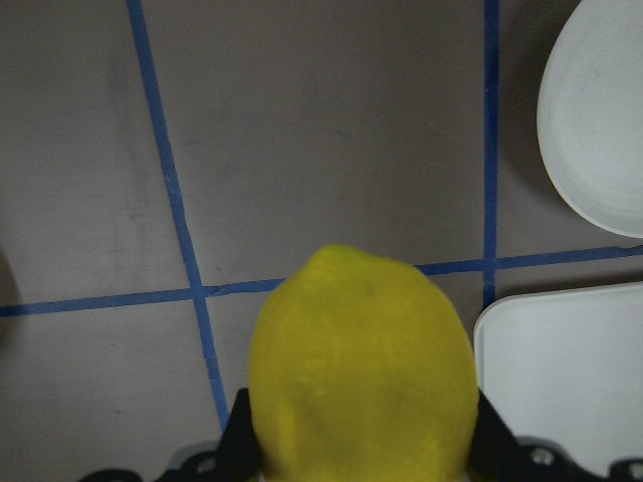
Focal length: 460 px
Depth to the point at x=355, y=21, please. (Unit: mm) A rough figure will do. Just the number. 311
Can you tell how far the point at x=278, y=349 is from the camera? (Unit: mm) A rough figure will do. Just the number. 121
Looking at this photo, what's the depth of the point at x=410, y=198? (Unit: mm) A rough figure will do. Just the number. 354
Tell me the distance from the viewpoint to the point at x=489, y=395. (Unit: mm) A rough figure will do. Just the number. 415
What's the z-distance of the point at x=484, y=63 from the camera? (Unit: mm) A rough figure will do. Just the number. 322
